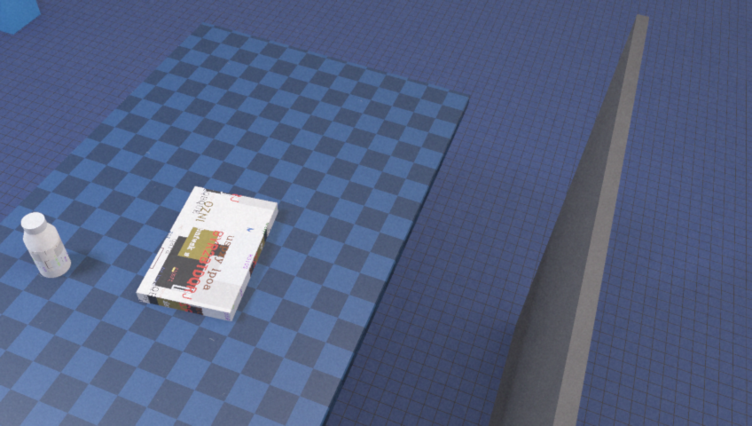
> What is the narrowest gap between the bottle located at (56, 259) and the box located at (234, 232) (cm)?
12.6
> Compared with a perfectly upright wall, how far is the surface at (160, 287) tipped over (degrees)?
90
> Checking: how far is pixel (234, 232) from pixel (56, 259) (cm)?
25.6
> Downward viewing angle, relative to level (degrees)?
48
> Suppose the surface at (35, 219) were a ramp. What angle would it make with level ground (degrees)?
0
